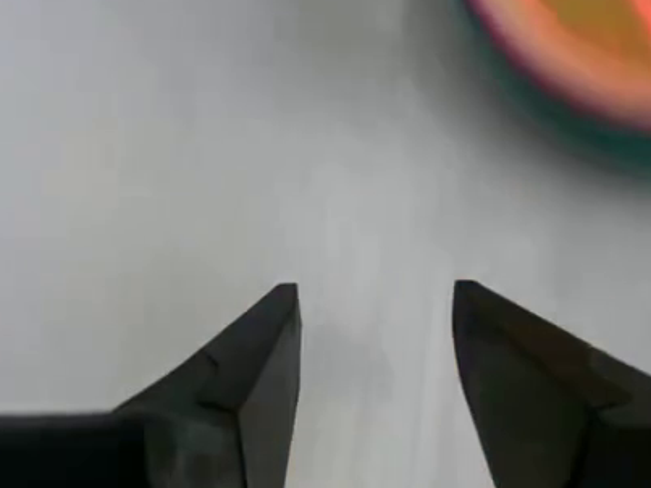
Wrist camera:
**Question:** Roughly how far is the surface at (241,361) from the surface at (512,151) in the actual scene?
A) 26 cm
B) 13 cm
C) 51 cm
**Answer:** A

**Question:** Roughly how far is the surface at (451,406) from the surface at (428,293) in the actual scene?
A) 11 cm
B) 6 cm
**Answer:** B

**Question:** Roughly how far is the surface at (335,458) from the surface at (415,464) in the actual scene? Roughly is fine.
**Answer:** 4 cm

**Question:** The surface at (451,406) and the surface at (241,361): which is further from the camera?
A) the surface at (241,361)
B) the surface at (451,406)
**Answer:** B

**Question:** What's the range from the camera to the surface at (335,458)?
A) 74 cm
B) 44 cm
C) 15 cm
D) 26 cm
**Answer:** D

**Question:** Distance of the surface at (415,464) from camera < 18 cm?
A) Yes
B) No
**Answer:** B

